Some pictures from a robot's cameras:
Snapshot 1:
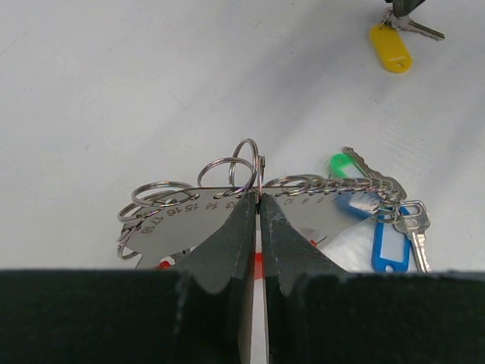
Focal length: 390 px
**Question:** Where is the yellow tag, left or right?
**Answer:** Right

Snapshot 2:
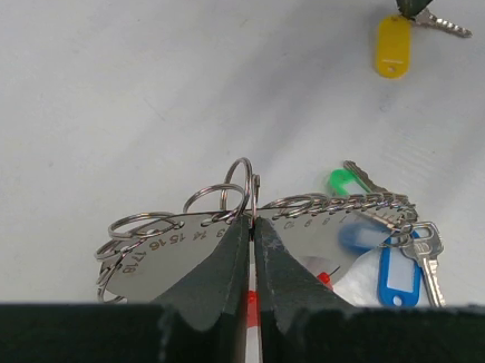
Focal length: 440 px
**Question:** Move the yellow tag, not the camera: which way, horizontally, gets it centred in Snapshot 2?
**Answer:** Left

